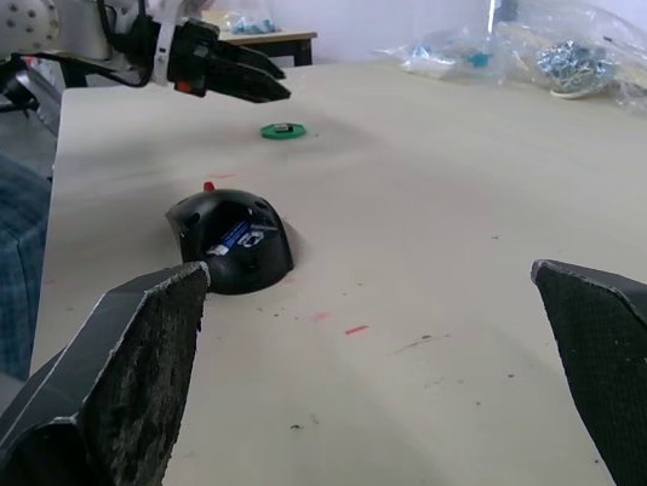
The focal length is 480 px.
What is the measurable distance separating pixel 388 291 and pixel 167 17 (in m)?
0.280

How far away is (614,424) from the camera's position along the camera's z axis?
75mm

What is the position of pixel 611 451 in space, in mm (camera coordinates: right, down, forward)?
(46, 34, 75)

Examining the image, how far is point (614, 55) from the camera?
0.604 metres

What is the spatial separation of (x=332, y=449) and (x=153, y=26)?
0.345 metres

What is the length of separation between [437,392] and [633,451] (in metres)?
0.118

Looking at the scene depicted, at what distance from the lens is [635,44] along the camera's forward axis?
673 millimetres

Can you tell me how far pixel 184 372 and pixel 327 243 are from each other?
0.703 ft

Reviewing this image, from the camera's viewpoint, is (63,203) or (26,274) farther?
(26,274)

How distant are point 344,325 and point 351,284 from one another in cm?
3.7

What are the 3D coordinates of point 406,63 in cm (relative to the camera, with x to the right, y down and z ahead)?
(13.9, -30.2, 79.6)

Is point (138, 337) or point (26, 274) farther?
point (26, 274)

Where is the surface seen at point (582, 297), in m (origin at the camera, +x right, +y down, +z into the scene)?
(0.046, 0.010, 0.084)

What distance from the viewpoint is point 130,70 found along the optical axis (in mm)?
393

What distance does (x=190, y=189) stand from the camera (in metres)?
0.370

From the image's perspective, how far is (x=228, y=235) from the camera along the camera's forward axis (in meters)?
0.258

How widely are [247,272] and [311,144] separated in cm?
24.7

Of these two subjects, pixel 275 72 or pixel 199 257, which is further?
pixel 275 72

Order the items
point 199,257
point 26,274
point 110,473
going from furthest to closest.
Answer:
point 26,274, point 199,257, point 110,473

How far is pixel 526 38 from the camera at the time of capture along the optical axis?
0.705m

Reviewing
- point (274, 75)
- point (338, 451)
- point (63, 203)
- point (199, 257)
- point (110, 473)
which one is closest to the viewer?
point (110, 473)

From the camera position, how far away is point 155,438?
7.2 centimetres

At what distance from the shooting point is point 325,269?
0.892 ft
